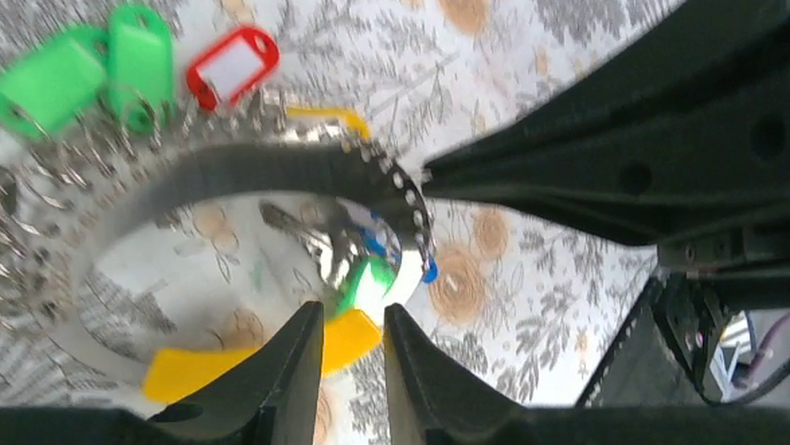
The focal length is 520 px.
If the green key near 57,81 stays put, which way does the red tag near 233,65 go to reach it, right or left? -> left
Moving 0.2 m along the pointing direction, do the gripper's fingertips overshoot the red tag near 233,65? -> Yep
